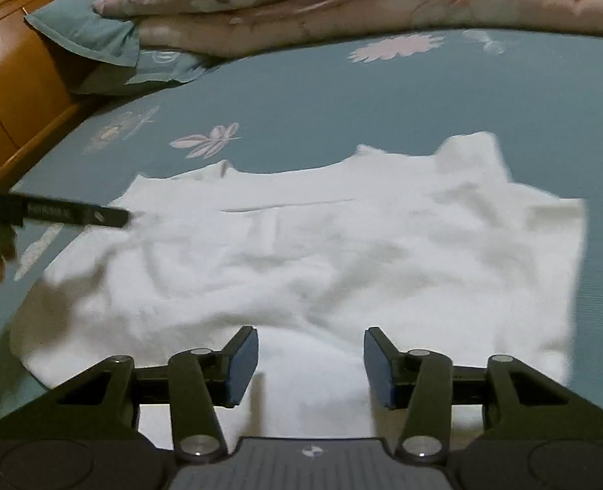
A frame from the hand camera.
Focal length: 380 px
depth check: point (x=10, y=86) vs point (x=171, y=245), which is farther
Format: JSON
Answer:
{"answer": "point (x=10, y=86)"}
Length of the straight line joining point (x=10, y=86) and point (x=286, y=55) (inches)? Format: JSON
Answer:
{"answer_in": 30.3}
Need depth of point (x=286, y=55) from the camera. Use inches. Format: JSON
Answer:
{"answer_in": 25.4}
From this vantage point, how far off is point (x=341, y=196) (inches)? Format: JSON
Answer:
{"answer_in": 10.1}
